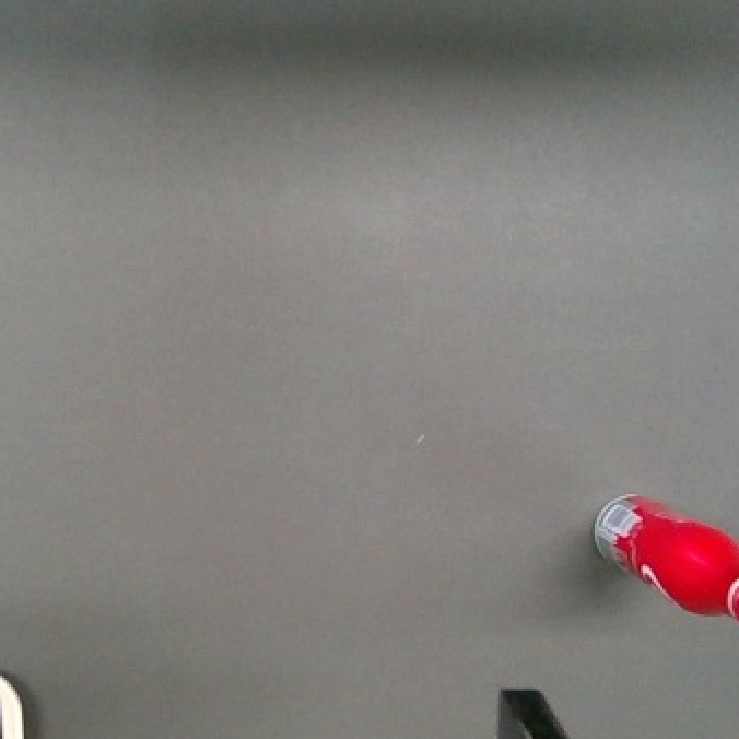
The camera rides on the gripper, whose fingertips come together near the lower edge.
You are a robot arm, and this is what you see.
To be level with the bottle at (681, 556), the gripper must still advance 323 millimeters.
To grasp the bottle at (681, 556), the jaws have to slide right.
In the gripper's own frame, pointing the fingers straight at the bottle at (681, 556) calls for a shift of 231 millimeters right and 69 millimeters down.
